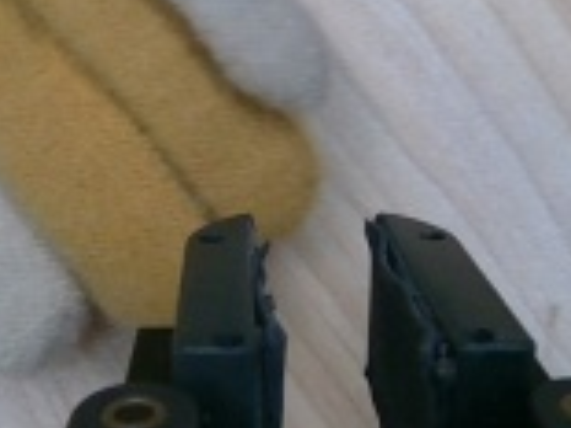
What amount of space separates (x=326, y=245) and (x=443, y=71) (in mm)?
42

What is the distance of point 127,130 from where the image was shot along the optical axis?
0.138m

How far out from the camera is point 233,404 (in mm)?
75

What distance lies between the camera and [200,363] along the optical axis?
0.244 ft

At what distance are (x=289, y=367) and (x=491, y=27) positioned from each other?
79 millimetres

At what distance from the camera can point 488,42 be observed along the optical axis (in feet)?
0.535

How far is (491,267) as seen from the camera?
15.7cm

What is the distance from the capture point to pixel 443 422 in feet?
0.247

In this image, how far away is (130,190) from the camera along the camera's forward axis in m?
0.137

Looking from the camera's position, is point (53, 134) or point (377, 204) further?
point (377, 204)

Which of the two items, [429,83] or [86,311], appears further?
[429,83]

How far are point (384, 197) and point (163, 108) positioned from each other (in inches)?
1.85

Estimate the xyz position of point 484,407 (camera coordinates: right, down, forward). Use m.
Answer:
(0.018, 0.018, 0.075)

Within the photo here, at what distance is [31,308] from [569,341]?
3.99 inches

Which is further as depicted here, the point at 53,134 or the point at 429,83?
the point at 429,83

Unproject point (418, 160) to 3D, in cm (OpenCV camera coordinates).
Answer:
(2.6, -1.0, 15.8)

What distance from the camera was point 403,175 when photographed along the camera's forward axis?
0.158m

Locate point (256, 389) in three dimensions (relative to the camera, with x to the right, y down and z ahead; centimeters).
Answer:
(-0.3, 1.7, 7.6)

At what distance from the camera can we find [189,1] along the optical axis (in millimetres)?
138

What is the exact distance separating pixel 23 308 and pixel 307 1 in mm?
80

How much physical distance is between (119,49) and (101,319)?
0.048 metres
